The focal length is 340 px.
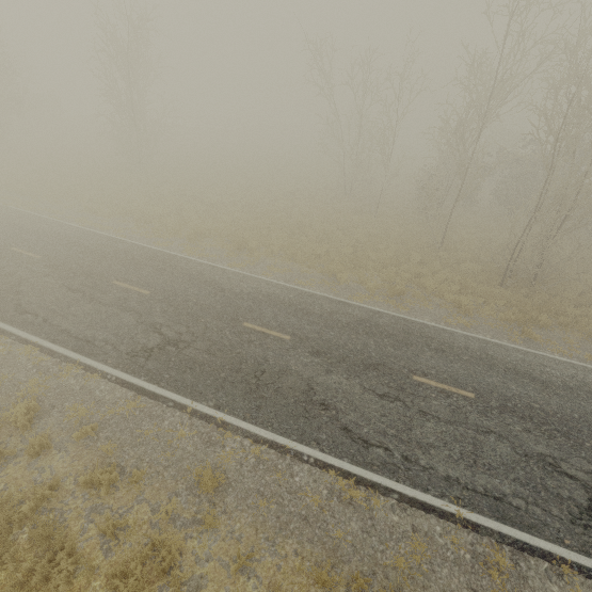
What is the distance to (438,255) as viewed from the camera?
20.2m

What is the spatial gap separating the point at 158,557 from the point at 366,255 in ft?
49.6

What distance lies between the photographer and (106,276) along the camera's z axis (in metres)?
13.8

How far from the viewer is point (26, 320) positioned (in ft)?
36.6

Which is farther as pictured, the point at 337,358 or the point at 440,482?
the point at 337,358

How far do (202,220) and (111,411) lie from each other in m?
14.2

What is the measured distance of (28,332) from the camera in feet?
35.2

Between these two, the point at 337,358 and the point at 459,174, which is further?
the point at 459,174

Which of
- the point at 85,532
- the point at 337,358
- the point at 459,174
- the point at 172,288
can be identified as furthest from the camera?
the point at 459,174

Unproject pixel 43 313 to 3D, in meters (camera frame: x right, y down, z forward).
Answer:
(-8.61, 0.57, 11.54)

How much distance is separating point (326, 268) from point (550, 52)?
14.0 m

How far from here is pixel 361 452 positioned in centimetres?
833

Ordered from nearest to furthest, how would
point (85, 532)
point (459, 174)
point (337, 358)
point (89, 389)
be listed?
point (85, 532)
point (89, 389)
point (337, 358)
point (459, 174)

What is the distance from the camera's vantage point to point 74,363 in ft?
32.6

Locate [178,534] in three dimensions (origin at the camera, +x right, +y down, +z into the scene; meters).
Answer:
(-2.07, 4.20, 6.10)

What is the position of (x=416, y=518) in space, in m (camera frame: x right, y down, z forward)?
(2.54, 4.68, 7.34)

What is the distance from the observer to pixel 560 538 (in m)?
7.17

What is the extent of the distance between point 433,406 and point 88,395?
9.45 meters

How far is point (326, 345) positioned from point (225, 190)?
1907 cm

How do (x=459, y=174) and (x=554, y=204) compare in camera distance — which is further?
(x=459, y=174)

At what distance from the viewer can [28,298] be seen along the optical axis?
12.1 meters

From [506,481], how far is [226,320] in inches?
356

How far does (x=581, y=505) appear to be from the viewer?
7.77 metres
